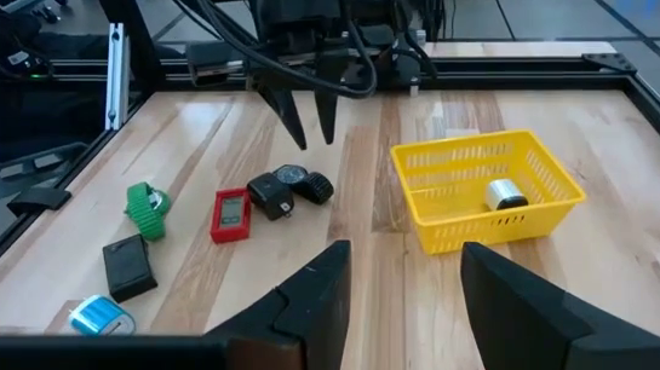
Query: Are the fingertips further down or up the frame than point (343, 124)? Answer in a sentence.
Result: In the frame, the fingertips appear further down.
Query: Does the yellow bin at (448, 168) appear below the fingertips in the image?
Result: No.
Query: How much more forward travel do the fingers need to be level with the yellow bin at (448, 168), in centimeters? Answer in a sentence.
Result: Along where the gripper points, the separation between its tips and the yellow bin at (448, 168) is 31.0cm.
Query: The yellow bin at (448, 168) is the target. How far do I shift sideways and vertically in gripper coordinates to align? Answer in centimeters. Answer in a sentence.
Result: Aligning the claw with the yellow bin at (448, 168) in the end effector's frame takes 7.5cm right and 7.2cm down.
